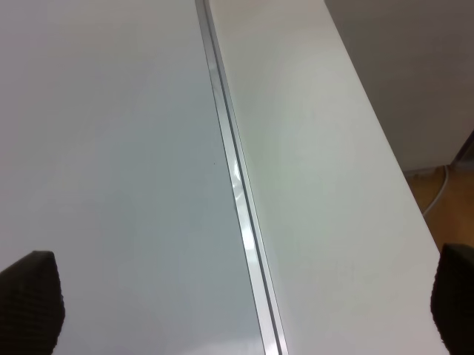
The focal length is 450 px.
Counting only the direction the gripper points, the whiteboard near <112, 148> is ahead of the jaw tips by 32.4 centimetres.
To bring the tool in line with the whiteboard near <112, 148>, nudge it left.
